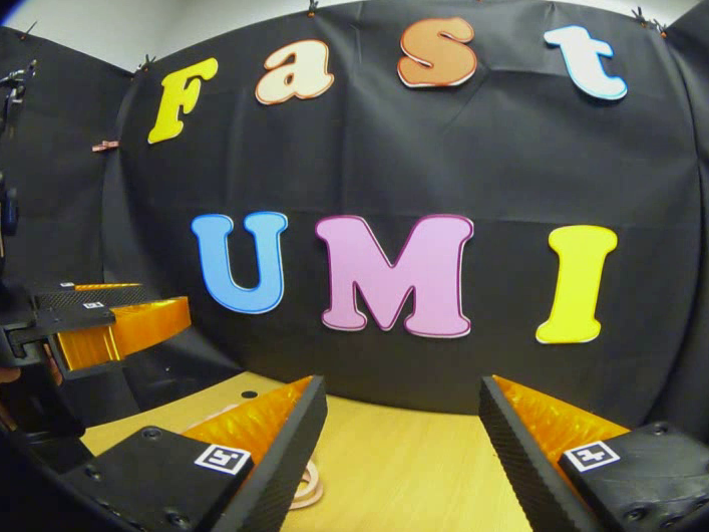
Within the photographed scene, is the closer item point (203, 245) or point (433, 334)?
point (433, 334)

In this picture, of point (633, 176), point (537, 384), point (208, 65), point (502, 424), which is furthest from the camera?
point (208, 65)

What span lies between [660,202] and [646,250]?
0.455ft

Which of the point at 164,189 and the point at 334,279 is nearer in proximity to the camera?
the point at 334,279

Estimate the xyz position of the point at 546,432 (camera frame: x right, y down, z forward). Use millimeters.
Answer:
(64, 69, 84)

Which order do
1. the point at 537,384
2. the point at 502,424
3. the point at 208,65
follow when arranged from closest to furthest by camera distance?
the point at 502,424
the point at 537,384
the point at 208,65

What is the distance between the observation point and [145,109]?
93.7 centimetres

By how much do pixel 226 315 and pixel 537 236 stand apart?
885 mm

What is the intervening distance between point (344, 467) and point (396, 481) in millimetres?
125

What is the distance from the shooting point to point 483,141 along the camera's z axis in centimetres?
61.1

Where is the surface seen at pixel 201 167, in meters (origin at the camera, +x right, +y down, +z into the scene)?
(-0.484, -0.328, 0.866)

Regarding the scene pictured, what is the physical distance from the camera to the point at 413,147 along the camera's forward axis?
66.9 centimetres

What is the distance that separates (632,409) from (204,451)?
3.284 feet

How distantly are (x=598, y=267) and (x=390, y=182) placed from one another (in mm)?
525

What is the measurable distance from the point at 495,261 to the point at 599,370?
0.43 m

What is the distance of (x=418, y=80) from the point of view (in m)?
0.64

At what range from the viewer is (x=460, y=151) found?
2.075ft

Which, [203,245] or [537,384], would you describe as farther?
[203,245]

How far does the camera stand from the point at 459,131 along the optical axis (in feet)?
2.06

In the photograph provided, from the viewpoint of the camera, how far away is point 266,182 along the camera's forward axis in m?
0.80

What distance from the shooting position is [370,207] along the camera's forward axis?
0.72 metres

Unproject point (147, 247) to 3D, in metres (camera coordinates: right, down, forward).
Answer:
(-0.765, -0.056, 1.000)

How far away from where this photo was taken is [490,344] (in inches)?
26.35
